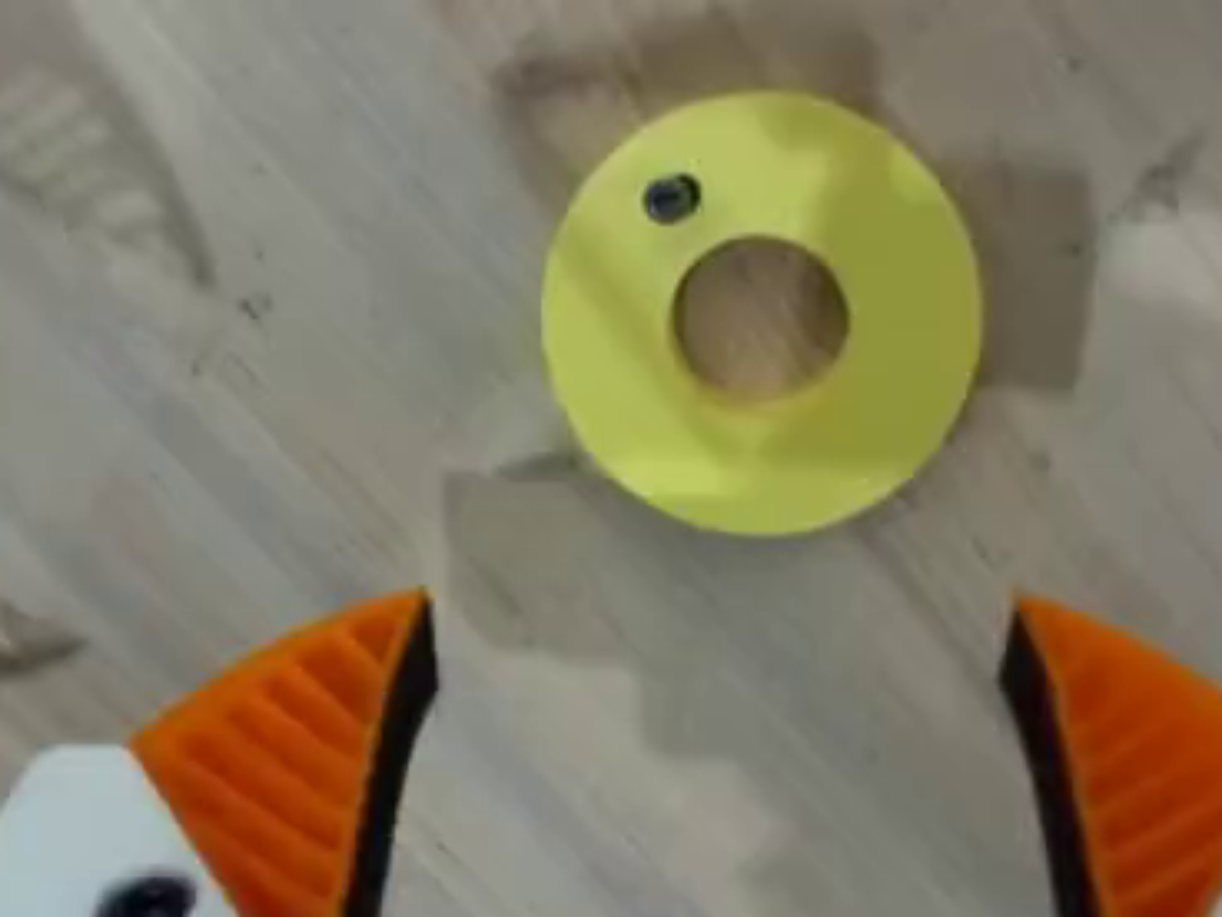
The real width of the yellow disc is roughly 3 inches.
